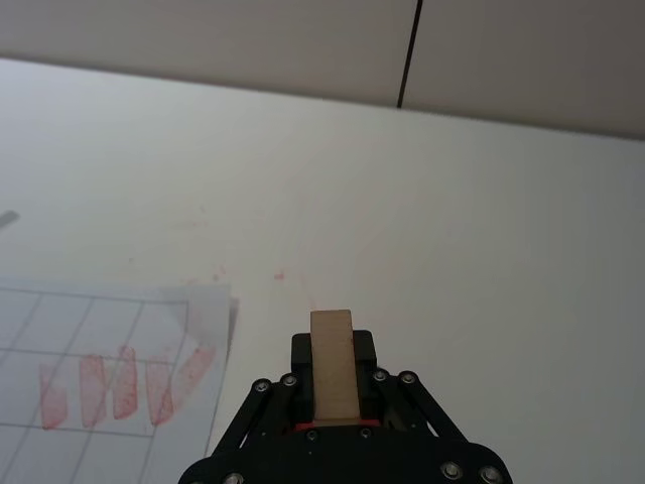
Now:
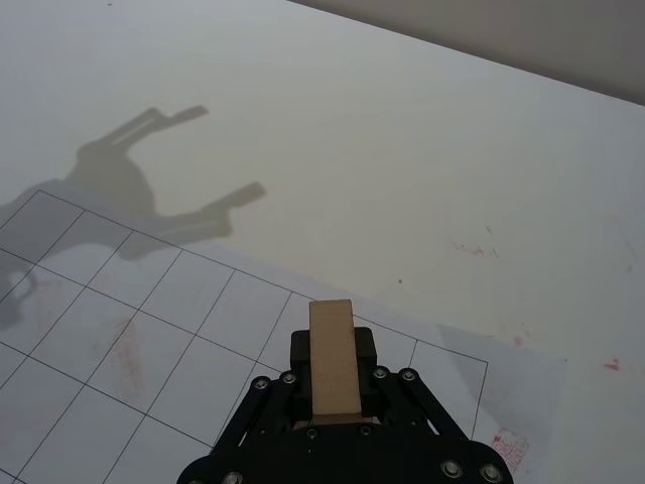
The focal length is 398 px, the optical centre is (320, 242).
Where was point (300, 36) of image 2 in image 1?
[48, 124]
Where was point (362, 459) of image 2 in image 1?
on the gripper
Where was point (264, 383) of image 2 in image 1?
on the gripper
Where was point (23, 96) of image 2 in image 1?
out of view
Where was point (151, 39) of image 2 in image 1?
out of view
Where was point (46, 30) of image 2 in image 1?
out of view
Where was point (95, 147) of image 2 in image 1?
out of view
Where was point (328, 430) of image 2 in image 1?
on the gripper
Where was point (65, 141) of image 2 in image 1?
out of view
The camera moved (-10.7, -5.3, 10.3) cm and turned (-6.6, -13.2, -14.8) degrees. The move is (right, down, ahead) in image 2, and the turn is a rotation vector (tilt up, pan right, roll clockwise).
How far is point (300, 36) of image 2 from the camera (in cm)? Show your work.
In image 1: (48, 124)
Lens distortion: small
Corrected for the turn = (48, 124) rotated by (6.6, 13.2, 14.8) degrees = (196, 37)
Parallax in x = 196 - 300 = -104 px
Pixels from centre = 196 - 320 = -124 px
Depth = (focal length * move right - pixels from centre * move ahead) / parallax = (398 * (-10.7) - (-124) * 10.3) / (-104) = (-4258.6 - (-1277.2)) / (-104) = -2981.4 / (-104) = 28.7 cm
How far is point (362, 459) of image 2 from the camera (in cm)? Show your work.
In image 1: it moves with the camera, so can't triangulate
Depth ~ 10.1 cm
